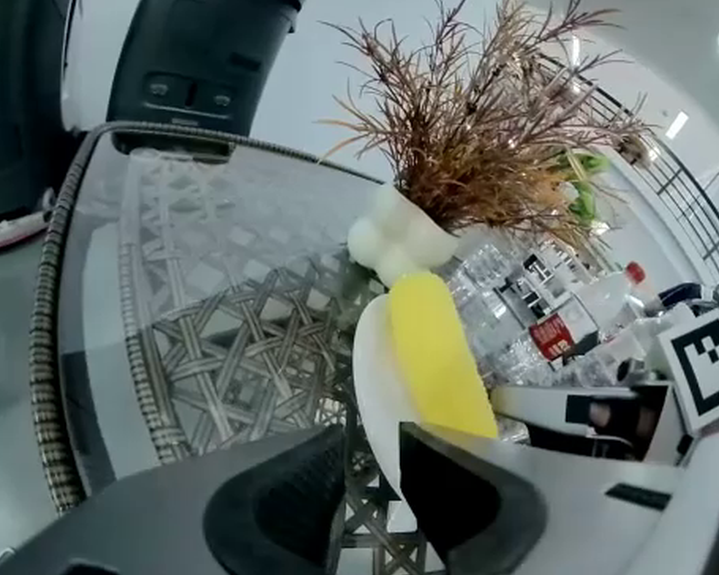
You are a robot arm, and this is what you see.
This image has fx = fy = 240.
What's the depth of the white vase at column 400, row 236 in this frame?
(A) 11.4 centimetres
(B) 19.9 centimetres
(B)
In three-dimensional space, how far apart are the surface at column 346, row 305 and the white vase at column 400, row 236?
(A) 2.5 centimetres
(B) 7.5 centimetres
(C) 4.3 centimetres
(B)
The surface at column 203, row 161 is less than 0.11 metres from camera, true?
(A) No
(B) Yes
(A)
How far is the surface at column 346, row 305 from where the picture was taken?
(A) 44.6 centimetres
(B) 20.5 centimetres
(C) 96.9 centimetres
(B)
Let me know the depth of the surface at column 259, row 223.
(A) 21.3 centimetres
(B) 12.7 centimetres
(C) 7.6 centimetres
(A)
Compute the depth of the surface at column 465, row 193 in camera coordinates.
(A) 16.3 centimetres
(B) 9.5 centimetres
(A)
